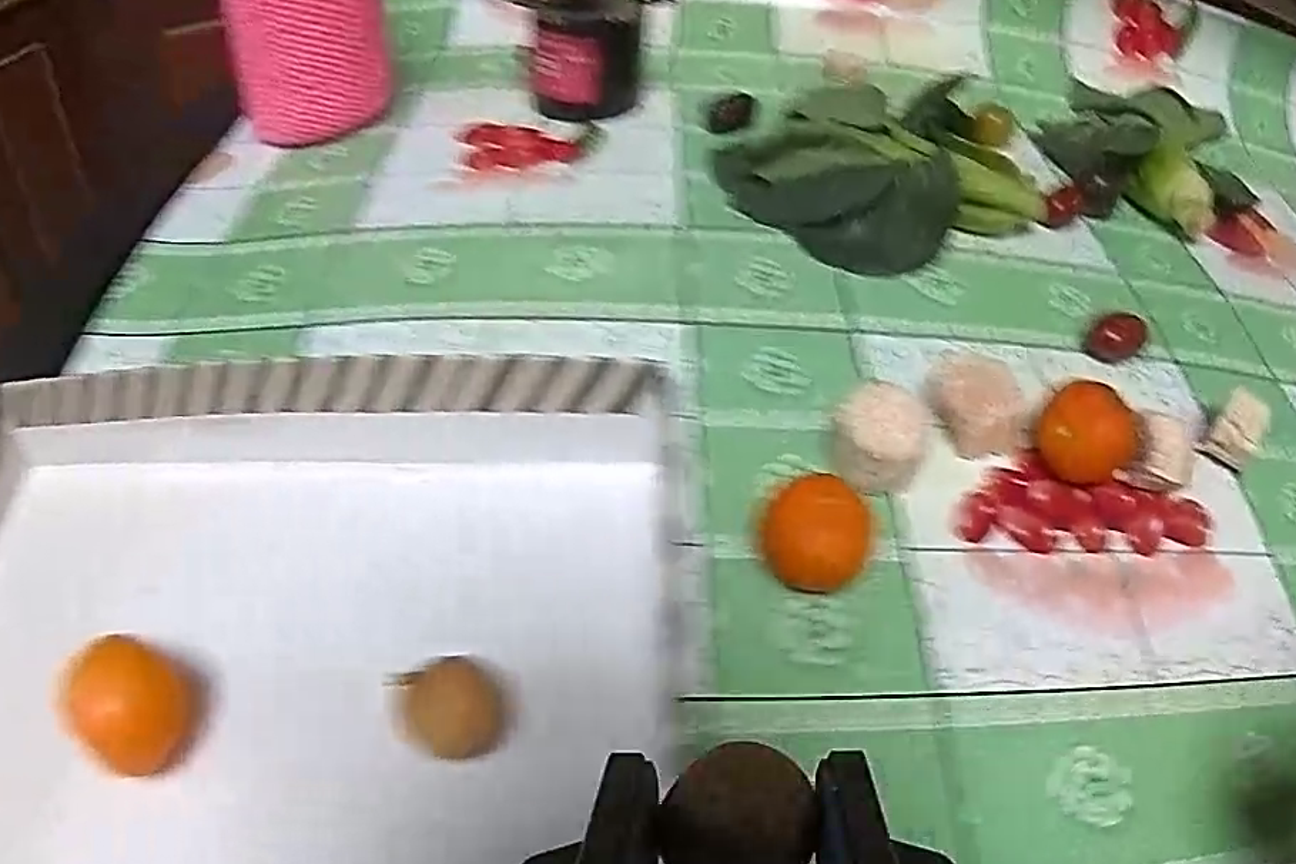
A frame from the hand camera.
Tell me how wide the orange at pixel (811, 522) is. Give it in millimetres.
Edge to edge, the orange at pixel (811, 522) spans 29 mm.

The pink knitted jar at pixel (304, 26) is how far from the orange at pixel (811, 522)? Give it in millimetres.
The direct distance between the orange at pixel (811, 522) and the pink knitted jar at pixel (304, 26) works out to 323 mm.

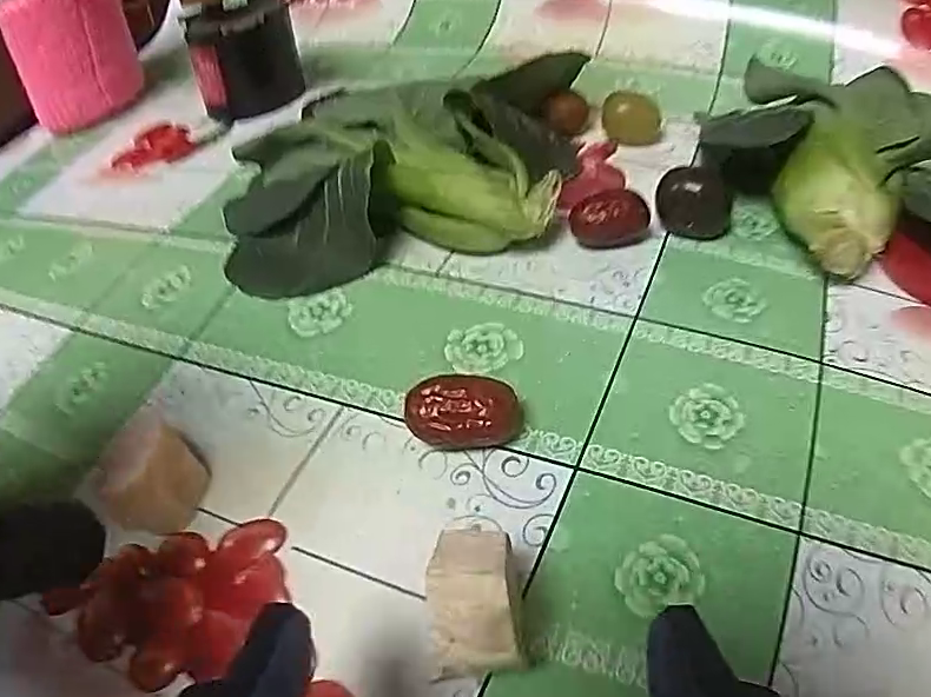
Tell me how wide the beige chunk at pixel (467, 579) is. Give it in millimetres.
Edge to edge, the beige chunk at pixel (467, 579) spans 17 mm.

